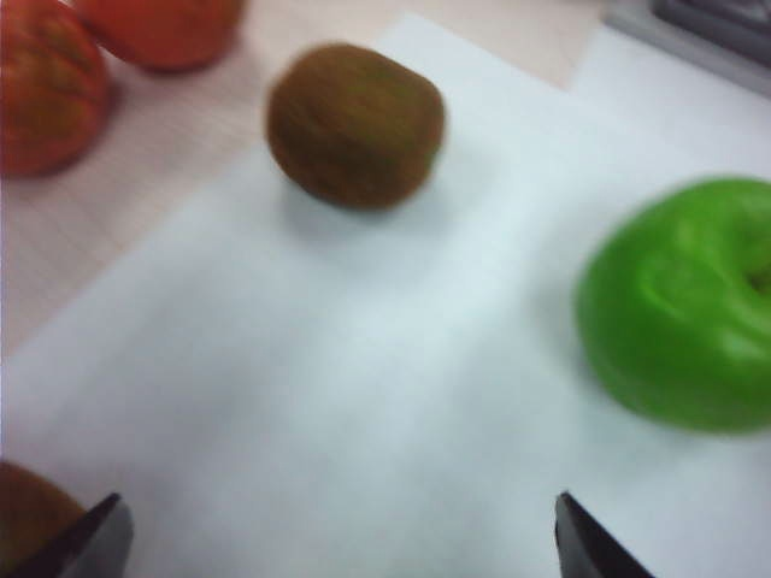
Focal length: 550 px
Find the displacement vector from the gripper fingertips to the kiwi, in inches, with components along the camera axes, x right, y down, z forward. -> [-0.1, -3.7, 3.8]
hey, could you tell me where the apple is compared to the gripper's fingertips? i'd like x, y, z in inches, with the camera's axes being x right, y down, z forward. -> [3.3, -1.3, 1.8]
